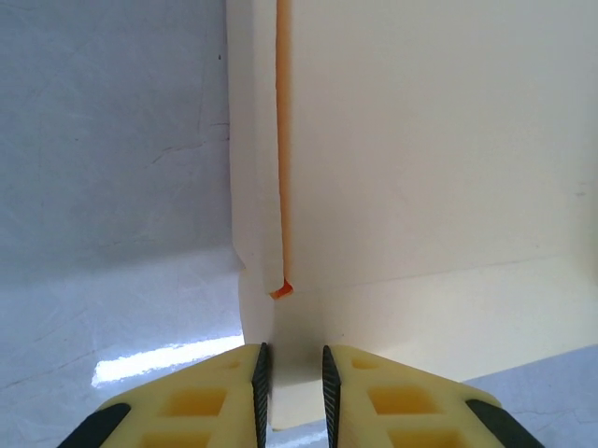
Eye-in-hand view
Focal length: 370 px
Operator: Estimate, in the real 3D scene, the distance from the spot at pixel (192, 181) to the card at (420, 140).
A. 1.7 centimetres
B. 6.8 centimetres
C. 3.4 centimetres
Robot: B
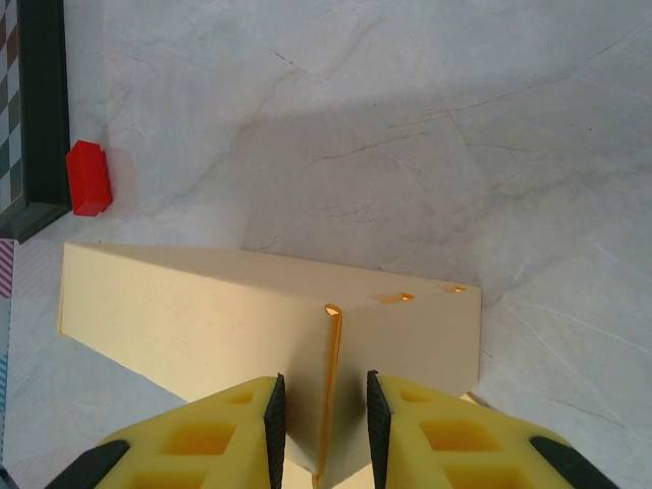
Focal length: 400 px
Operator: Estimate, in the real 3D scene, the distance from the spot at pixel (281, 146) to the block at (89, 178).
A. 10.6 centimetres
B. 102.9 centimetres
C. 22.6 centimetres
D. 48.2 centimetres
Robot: C
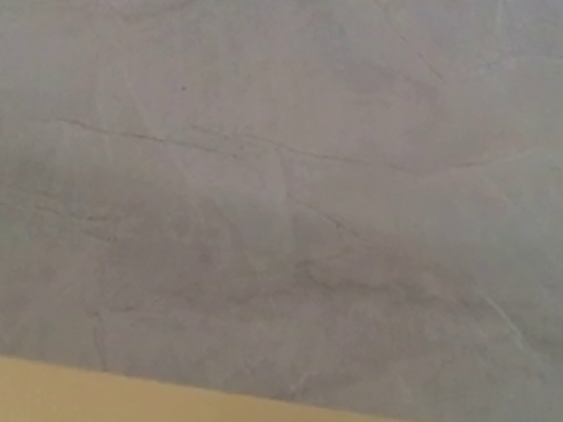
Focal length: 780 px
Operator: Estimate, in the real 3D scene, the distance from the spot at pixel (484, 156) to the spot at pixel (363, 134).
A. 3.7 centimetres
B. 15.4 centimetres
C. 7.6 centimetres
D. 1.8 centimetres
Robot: A
